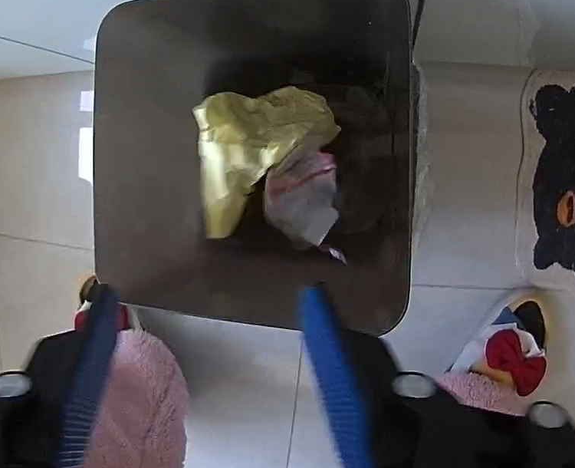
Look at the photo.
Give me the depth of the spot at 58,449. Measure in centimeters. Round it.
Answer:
7 centimeters or so.
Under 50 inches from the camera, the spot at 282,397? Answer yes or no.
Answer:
yes
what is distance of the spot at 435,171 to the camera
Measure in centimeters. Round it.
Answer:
Somewhere near 59 centimeters.
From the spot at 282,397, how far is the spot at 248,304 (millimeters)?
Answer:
~463 millimeters
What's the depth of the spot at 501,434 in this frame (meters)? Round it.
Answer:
Looks like 0.08 meters.
